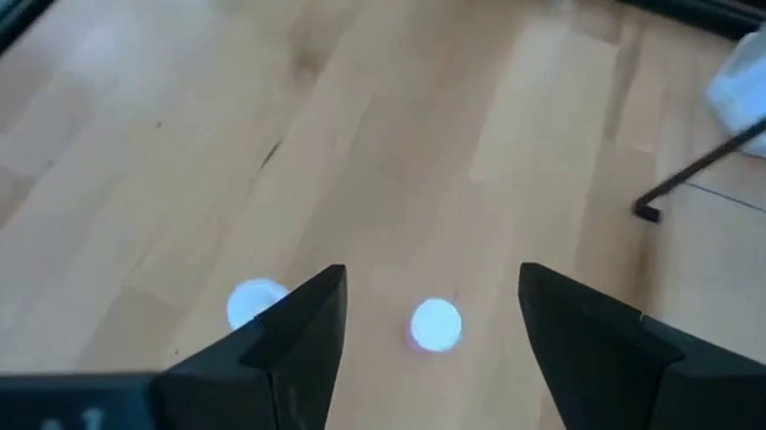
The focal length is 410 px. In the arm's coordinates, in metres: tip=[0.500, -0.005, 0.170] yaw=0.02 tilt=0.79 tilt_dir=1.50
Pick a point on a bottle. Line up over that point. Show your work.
Bottle: pixel (435, 325)
Spot straight below the gripper: (388, 353)
Gap right in the picture ≈ 0.019 m
Gap up in the picture ≈ 0.008 m
Picture right, in the arm's axes = (cos(yaw), sin(yaw)) = (cos(0.02), sin(0.02)) = (1.000, 0.020)
Picture up, in the arm's axes = (-sin(yaw), cos(yaw)) = (-0.020, 1.000)
Move = gap right × picture right + gap up × picture up = 0.019 × (1.000, 0.020) + 0.008 × (-0.020, 1.000) = (0.019, 0.008) m
New position = tip + move = (0.500, -0.005) + (0.019, 0.008) = (0.519, 0.003) m
Distance to move = √(0.019² + 0.008²) = 0.021 m
Lined up before the move (within 0.02 m)? 0.021 ≥ 0.02, so no
